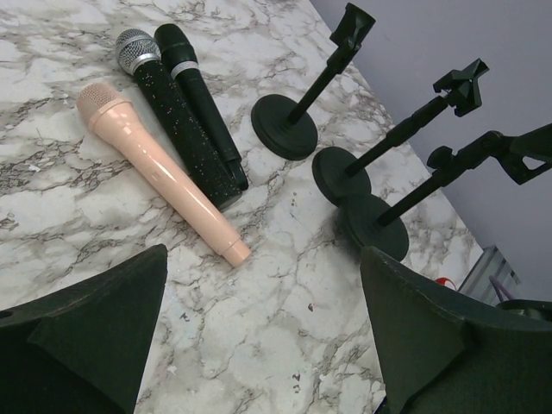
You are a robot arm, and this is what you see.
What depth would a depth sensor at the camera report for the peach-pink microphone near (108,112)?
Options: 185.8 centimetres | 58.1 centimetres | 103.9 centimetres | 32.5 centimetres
32.5 centimetres
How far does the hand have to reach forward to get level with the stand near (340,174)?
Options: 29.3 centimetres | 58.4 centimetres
29.3 centimetres
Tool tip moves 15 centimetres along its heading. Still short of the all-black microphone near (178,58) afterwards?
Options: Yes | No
Yes
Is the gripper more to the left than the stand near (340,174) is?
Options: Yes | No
Yes
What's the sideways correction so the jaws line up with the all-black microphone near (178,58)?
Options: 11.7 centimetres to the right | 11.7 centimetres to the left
11.7 centimetres to the left
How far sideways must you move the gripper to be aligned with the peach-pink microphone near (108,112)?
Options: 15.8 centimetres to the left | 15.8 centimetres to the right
15.8 centimetres to the left
